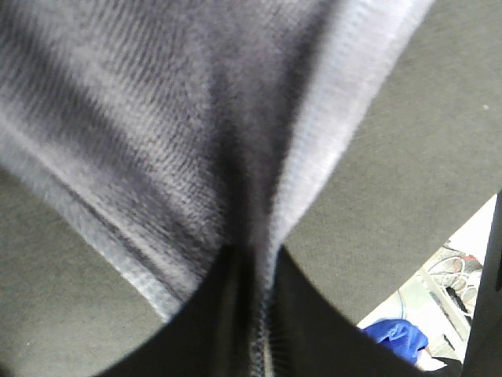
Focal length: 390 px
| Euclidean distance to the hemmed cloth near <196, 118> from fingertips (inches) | 2.0 |
